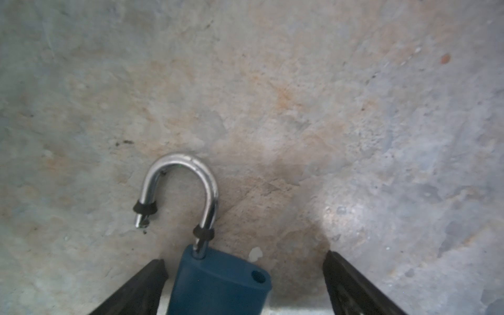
Q1. If a vertical line through the gripper splits the frame and I delete the piece lacking the silver shackle at pixel column 146, row 208, is it the left or right piece that gets deleted?
A1. Right

Q2. Scanning the photo from top to bottom, which of the blue padlock at pixel column 221, row 285 or the silver shackle at pixel column 146, row 208 would you reach last?
A2. The blue padlock

Q3. To tow the silver shackle at pixel column 146, row 208 further from the centre of the photo, which side of it should the rope be tied to, right or left?
A3. Left

Q4. In top-left-origin pixel coordinates, is the y of the blue padlock at pixel column 221, row 285 minus the y of the silver shackle at pixel column 146, row 208 negative or positive?
A4. Positive

